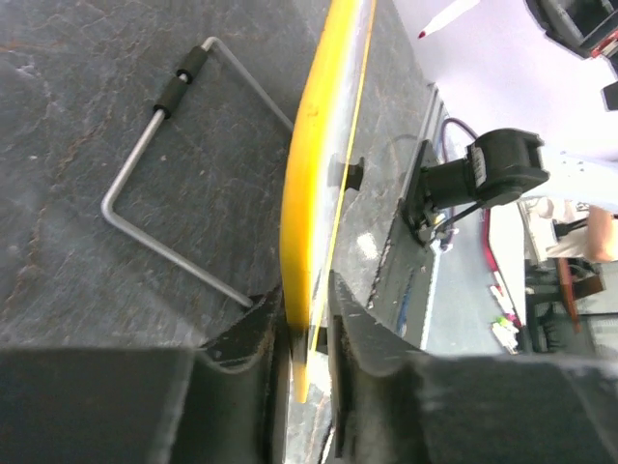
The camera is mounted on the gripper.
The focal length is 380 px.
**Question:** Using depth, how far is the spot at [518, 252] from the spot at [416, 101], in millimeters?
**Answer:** About 677 mm apart.

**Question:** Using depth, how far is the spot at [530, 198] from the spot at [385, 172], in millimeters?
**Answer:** About 202 mm apart.

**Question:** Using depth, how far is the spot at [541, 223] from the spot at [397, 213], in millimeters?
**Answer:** About 1262 mm apart.

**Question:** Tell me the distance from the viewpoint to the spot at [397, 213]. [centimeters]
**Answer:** 46.2 cm from the camera.

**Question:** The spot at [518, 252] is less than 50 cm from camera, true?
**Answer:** no

